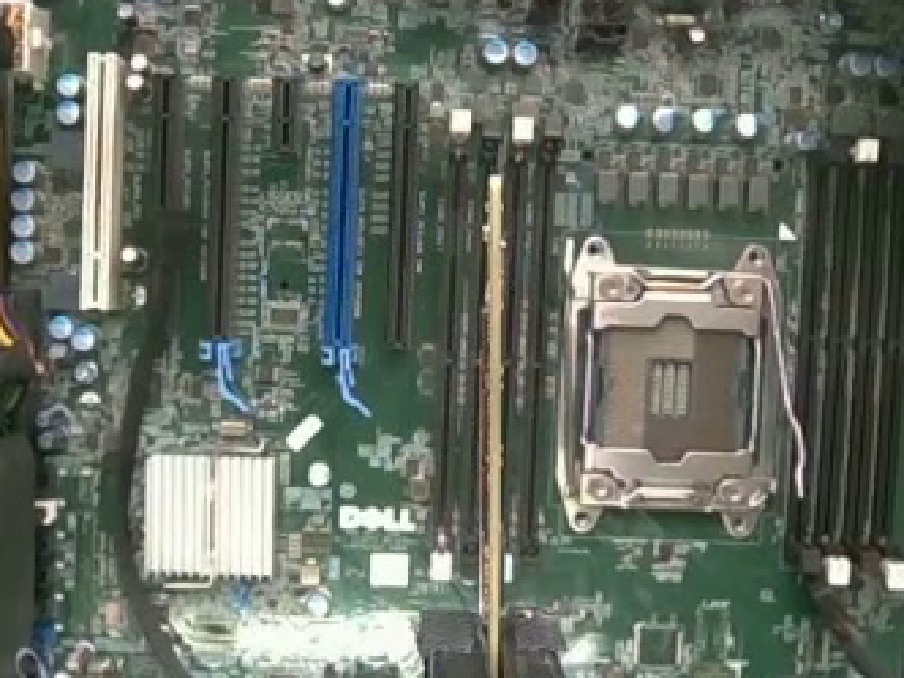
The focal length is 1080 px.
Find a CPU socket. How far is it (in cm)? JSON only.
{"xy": [665, 368], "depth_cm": 37.1}
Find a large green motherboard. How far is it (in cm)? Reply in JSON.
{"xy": [684, 129], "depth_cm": 36.9}
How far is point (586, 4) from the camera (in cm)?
36.1
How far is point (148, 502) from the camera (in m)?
0.368
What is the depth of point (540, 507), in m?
0.376
